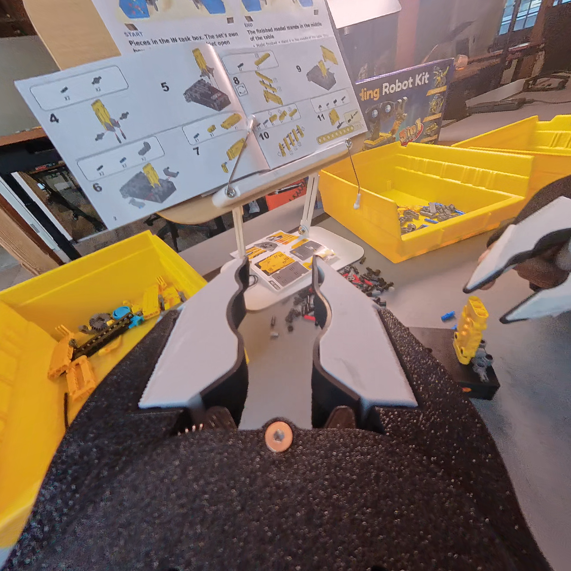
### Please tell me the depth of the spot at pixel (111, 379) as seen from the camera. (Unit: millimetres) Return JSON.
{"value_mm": 68}

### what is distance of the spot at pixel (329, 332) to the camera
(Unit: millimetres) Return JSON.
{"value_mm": 85}

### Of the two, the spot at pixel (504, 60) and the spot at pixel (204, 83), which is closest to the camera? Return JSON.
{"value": "spot at pixel (204, 83)"}

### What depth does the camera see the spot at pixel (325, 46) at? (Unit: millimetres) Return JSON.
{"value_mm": 320}

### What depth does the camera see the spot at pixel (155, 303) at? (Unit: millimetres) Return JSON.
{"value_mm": 376}

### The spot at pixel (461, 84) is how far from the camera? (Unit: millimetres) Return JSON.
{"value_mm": 2628}

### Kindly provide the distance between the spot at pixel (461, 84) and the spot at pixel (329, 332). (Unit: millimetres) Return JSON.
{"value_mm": 3879}

